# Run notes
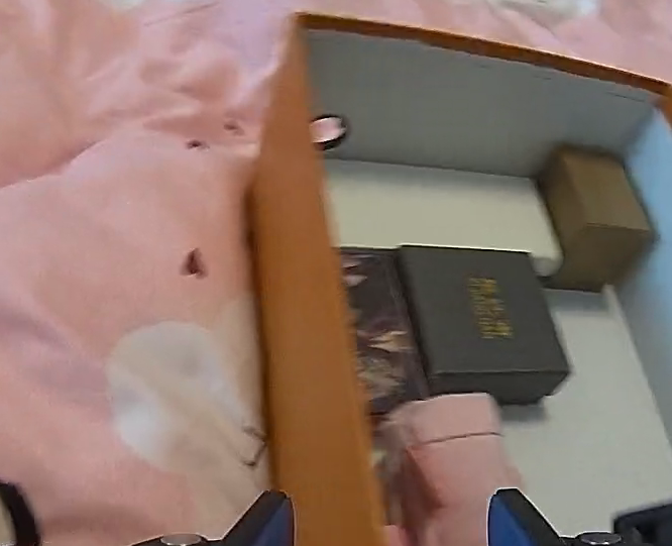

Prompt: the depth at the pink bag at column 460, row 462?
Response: Roughly 236 mm from the viewpoint.

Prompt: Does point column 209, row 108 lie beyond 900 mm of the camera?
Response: no

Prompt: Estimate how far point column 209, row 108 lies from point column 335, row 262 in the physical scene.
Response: I'd say 235 mm.

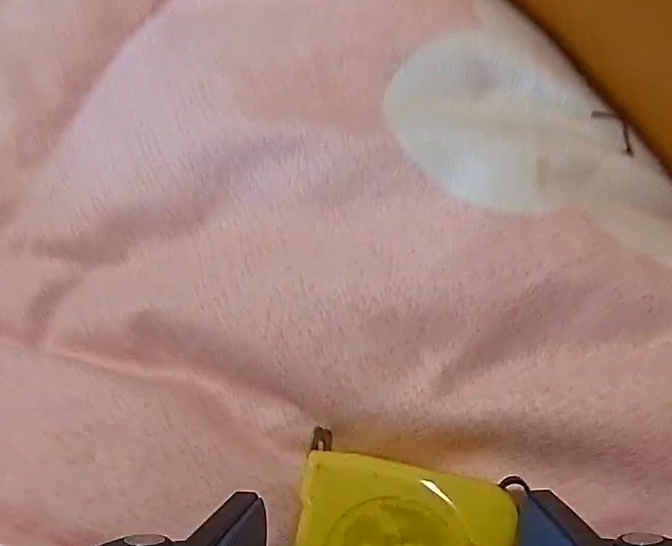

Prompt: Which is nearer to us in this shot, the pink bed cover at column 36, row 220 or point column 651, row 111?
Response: Point column 651, row 111, by the look of it.

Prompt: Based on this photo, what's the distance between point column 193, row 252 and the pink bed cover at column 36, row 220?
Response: The distance is about 65 mm.

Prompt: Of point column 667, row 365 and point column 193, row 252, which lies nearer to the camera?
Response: Point column 667, row 365 sits closer.

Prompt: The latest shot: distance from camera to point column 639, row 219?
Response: Point column 639, row 219 sits about 193 mm away.

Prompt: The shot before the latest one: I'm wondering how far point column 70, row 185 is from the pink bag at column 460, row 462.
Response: Around 223 mm, point to point.

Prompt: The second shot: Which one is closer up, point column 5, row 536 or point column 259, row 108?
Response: Point column 5, row 536 is closer.

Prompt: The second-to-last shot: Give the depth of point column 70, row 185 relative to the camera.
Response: 342 mm or so.

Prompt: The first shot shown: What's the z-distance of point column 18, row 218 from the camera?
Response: Around 318 mm.

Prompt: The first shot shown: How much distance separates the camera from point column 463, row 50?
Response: I'd say 354 mm.

